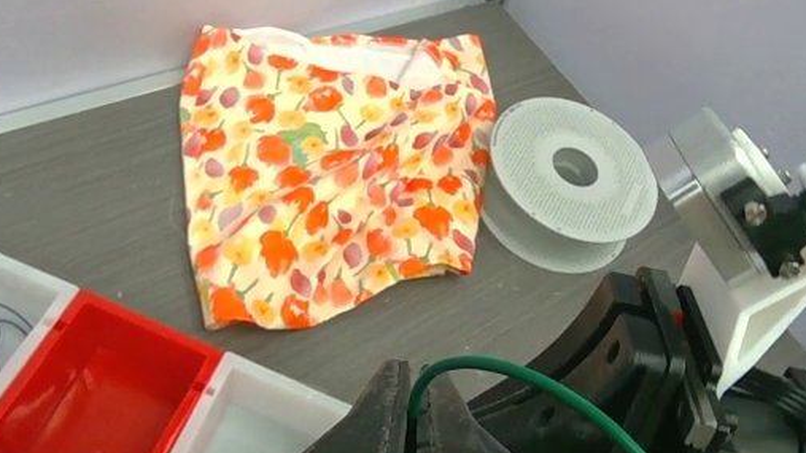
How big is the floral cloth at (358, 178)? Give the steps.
Physical span ≈ 31.5 cm
Edge pixels: (185, 178), (482, 178)
Apparent span = 482 − 185 = 297 px
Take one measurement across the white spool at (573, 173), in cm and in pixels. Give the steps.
Physical span ≈ 20.1 cm
Edge pixels: (561, 272), (582, 105)
Apparent span = √((582 − 561)² + (272 − 105)²) = 168 px
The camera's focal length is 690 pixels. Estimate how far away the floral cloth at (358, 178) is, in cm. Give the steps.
Depth = focal length × physical span ÷ apparent span = 690 × 31.5 ÷ 297 = 73.2 cm
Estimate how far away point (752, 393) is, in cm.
23.4
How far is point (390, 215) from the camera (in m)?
0.721
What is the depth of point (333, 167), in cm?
70.8
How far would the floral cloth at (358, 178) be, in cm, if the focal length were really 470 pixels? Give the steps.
Depth = focal length × physical span ÷ apparent span = 470 × 31.5 ÷ 297 = 49.8 cm
